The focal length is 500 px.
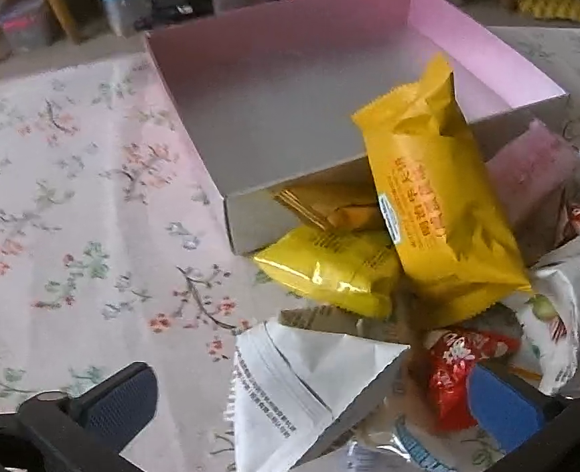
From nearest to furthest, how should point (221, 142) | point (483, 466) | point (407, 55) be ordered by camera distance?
point (483, 466) → point (221, 142) → point (407, 55)

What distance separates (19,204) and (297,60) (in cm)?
24.2

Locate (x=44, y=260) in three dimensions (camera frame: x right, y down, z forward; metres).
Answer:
(-0.146, 0.014, 0.272)

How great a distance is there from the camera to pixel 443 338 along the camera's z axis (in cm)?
21.2

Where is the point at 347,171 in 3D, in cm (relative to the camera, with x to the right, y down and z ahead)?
(2.9, -3.3, 25.2)

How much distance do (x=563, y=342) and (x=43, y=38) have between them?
1180mm

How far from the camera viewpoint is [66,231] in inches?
11.25

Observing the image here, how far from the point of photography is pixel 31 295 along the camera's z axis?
0.26 metres

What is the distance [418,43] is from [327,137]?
0.16 metres

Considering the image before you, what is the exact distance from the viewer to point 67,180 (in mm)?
312

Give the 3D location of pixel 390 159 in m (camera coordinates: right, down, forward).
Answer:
(0.044, -0.034, 0.215)

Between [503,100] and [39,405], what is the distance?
0.38 m

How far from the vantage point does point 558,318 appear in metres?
0.20

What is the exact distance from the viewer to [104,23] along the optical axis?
3.449 ft

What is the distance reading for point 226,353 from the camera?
238 millimetres

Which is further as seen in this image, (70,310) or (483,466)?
(70,310)

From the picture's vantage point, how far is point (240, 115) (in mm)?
348

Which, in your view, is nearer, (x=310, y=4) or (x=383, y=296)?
(x=383, y=296)

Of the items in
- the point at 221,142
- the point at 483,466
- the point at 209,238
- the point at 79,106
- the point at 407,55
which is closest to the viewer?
the point at 483,466

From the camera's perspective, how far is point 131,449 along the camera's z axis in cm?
20.6

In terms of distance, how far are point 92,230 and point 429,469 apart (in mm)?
226

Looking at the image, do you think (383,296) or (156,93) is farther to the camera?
(156,93)

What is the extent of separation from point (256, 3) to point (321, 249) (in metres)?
1.00
